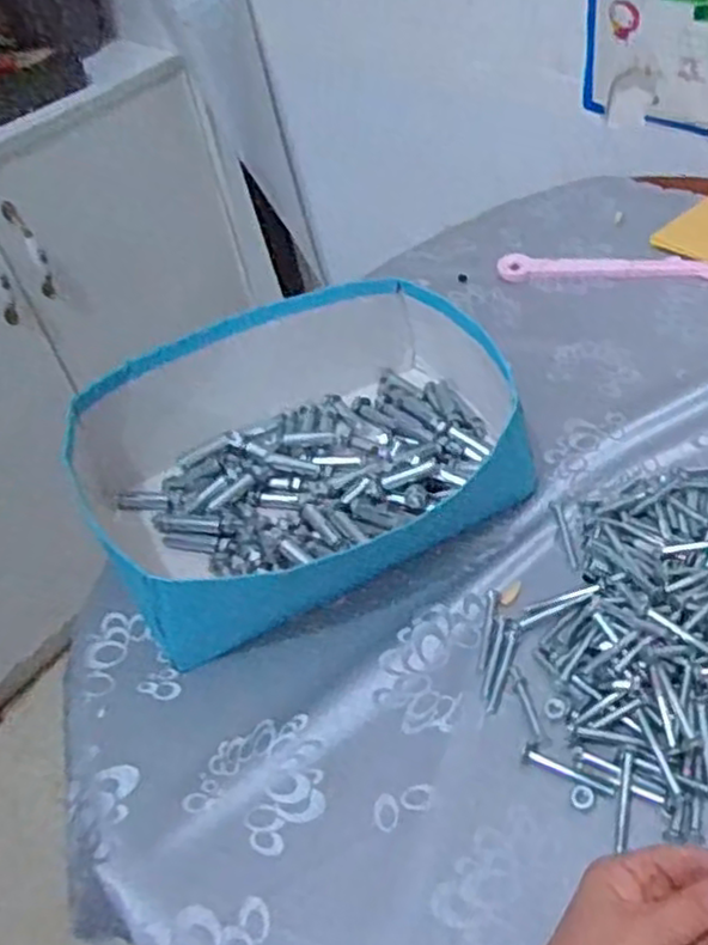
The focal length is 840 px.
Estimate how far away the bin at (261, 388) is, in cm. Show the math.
Edges: (95, 542), (496, 343)
Physical size ≈ 33.0 cm
Apparent size = √((496 - 95)² + (542 - 343)²) = 448 px
Distance = focal length · physical size / apparent size = 840 · 33.0 / 448 = 61.9 cm
